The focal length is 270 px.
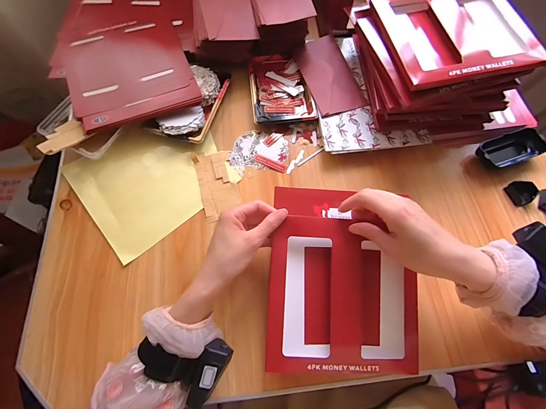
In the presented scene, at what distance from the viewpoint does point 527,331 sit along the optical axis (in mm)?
282

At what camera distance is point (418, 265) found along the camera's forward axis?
29.8 centimetres

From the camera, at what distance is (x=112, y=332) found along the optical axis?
36.6 cm

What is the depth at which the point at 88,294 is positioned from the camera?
0.385m

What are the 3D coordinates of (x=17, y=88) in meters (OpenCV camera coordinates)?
(-0.825, -0.373, 0.863)

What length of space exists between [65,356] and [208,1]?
0.602 meters

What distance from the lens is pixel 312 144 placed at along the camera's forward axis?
47.9 centimetres

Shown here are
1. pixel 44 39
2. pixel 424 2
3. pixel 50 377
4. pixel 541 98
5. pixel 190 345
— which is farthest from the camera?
pixel 541 98

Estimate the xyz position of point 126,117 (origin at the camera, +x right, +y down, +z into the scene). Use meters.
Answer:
(-0.244, -0.146, 0.447)

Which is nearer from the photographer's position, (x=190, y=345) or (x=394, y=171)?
(x=190, y=345)

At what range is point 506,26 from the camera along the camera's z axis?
15.95 inches

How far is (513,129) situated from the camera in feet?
1.563

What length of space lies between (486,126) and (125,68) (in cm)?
65.7

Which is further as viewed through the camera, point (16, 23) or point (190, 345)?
point (16, 23)

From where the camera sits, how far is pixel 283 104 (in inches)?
19.93

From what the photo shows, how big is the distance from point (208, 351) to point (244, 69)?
0.475 metres

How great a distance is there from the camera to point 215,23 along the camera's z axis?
0.468 metres

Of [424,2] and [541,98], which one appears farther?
[541,98]

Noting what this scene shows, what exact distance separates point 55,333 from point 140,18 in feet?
1.894

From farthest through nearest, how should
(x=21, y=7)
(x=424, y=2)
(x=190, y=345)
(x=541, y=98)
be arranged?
(x=541, y=98) → (x=21, y=7) → (x=424, y=2) → (x=190, y=345)

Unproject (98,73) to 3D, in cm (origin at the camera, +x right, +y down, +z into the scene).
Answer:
(-31.3, -23.6, 48.1)

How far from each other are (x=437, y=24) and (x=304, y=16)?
0.203 metres

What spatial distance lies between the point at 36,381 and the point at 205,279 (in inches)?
10.49
